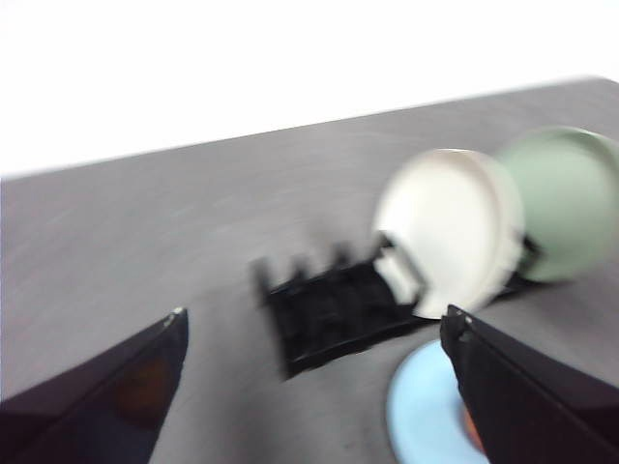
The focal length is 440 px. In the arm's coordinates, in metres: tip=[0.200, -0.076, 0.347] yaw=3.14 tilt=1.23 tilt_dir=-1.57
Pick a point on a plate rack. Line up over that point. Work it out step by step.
Plate rack: pixel (334, 314)
Where the gripper would land: below the picture
Offset right in the picture: about 0.019 m
Offset up in the picture: about 0.258 m
Picture right, in the arm's axes = (cos(yaw), sin(yaw)) = (cos(3.14), sin(3.14)) = (-1.000, 0.002)
Picture up, in the arm's axes = (-sin(yaw), cos(yaw)) = (-0.002, -1.000)
Move = offset right * picture right + offset up * picture up = 0.019 * (-1.000, 0.002) + 0.258 * (-0.002, -1.000) = (-0.020, -0.258) m
Target = tip + move = (0.200, -0.076) + (-0.020, -0.258) = (0.180, -0.334) m
Distance to move = sqrt((-0.020)^2 + (-0.258)^2) = 0.259 m
Lined up before the move (within 0.02 m)? 0.259 >= 0.02, so no
